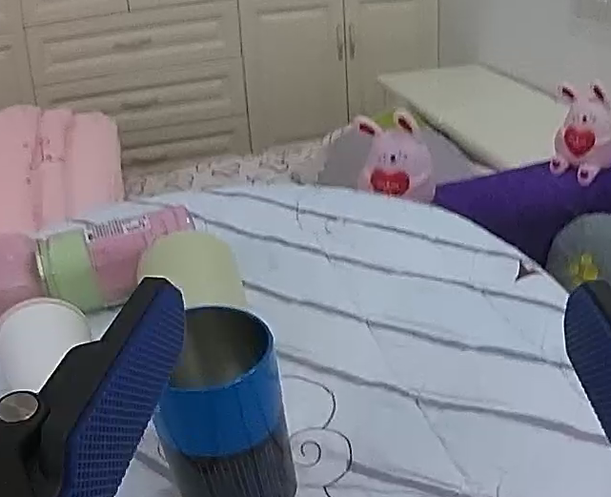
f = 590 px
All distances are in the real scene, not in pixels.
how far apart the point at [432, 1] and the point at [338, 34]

0.40 m.

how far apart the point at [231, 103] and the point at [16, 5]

0.88 m.

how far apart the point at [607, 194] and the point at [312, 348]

0.69 m.

